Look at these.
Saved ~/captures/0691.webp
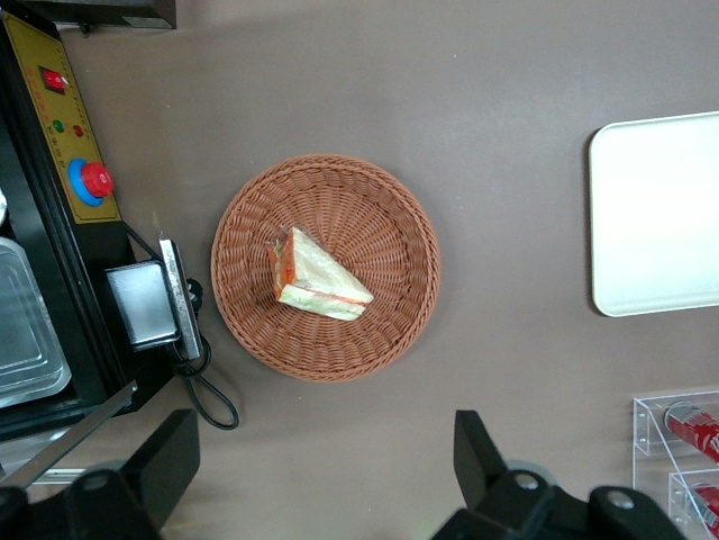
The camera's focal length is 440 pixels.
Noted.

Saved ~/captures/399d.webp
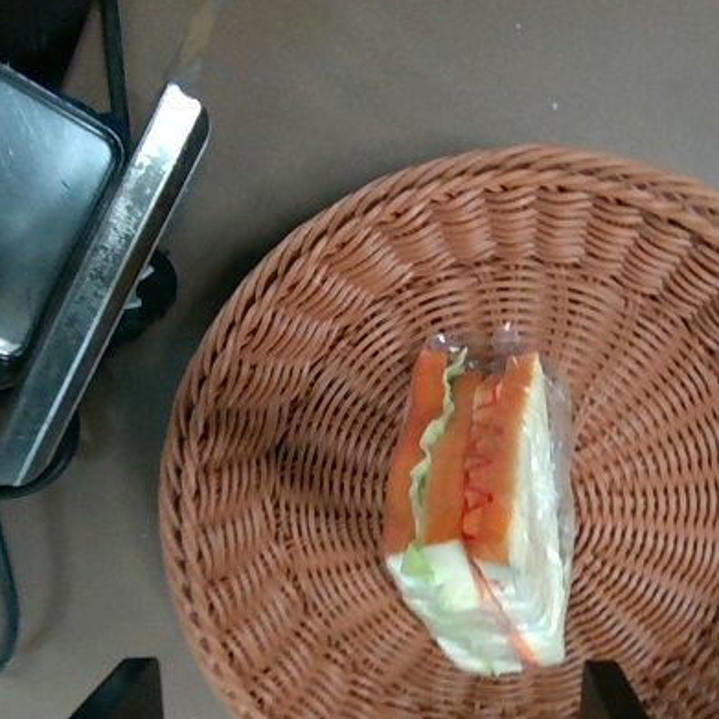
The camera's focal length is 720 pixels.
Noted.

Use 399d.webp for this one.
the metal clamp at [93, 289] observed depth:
0.245 m.
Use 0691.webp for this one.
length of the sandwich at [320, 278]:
0.138 m.
